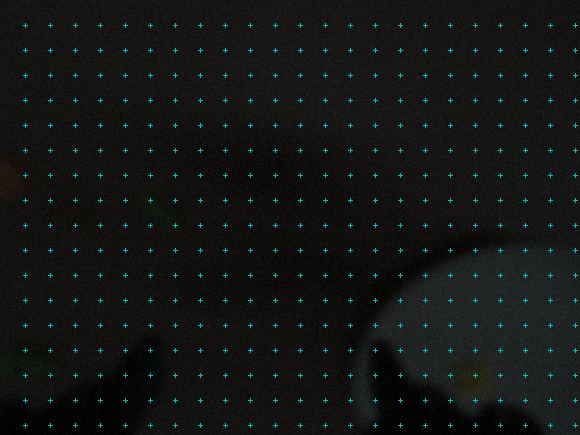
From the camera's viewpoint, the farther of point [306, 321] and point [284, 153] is point [306, 321].
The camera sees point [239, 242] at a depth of 24.0cm.
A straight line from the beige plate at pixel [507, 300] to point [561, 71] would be 14.8cm long.
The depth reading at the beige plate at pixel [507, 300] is 24.1cm.
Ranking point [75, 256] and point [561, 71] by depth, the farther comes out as point [75, 256].
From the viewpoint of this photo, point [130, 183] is 23.0cm away.
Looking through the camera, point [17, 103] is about 21.7cm away.
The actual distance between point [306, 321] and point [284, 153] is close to 12.2cm.
